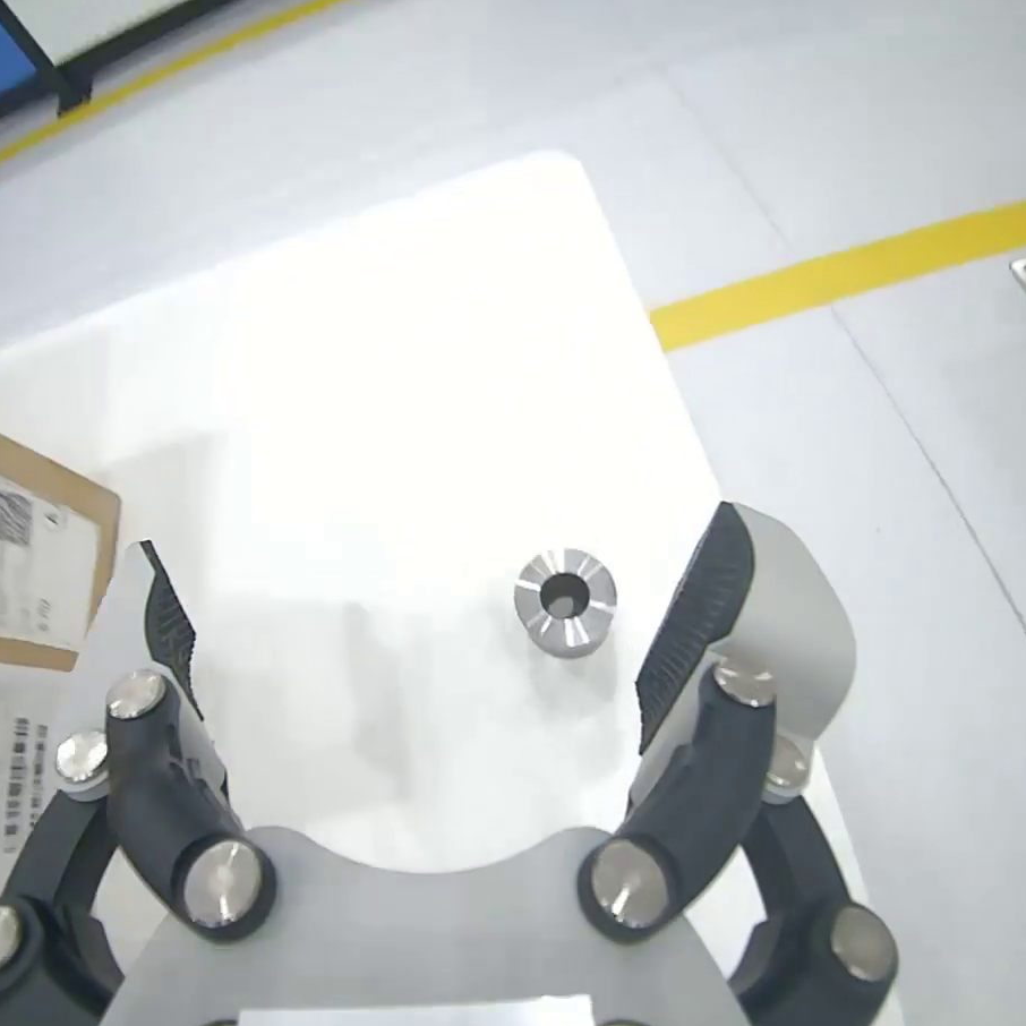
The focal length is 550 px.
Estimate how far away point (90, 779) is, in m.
0.080
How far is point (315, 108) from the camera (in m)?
1.472
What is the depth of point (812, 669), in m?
0.078
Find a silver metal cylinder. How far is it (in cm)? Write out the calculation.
Pixel: (566, 597)
Opposite edges: (565, 548), (565, 657)
Span in the image = 657 − 548 = 109 px
True span ≈ 4.2 cm
Depth = focal length × true span / span in the image = 550 × 4.2 / 109 = 21.2 cm
